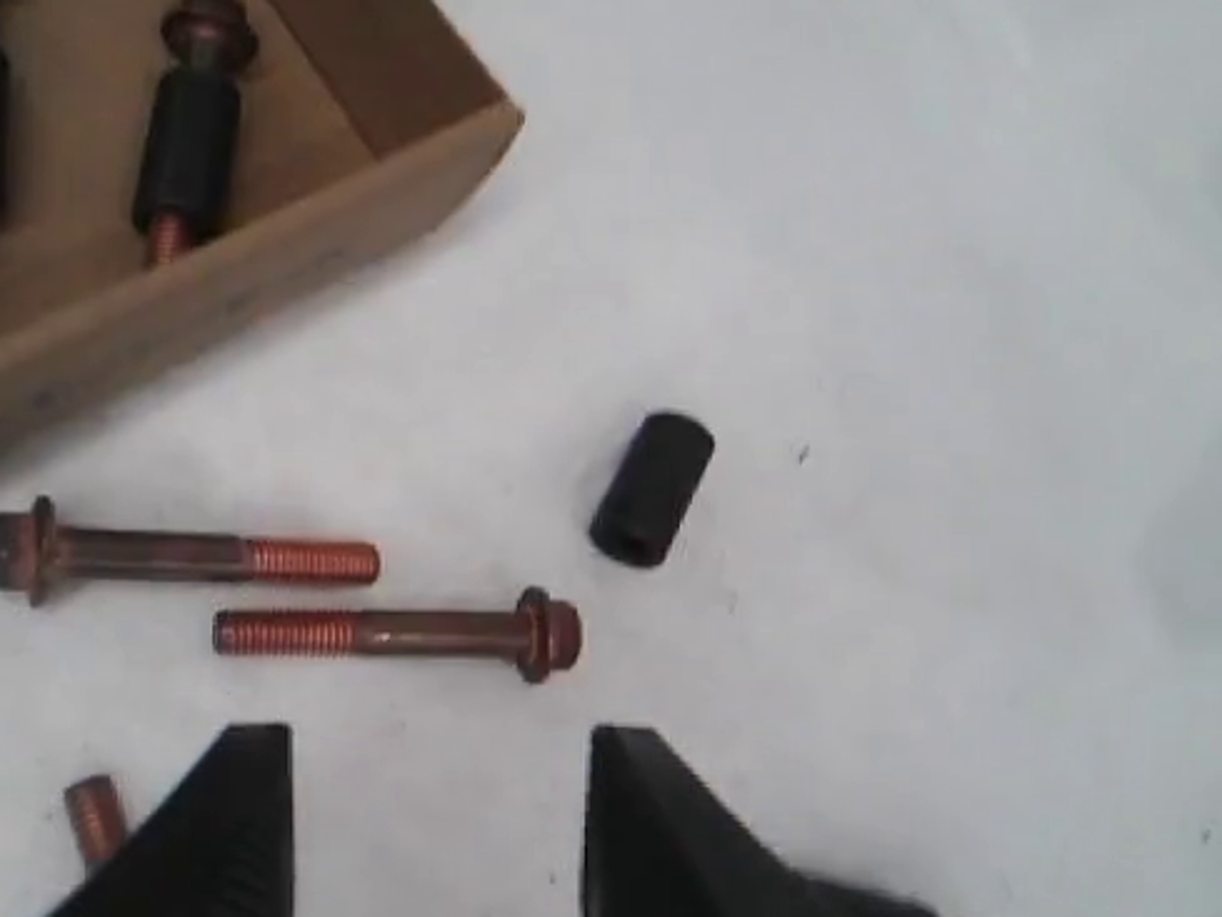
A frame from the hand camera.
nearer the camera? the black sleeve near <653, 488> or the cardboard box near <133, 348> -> Closer: the cardboard box
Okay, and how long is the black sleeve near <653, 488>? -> Probably 36 mm.
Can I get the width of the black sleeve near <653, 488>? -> About 18 mm, judging by the image.
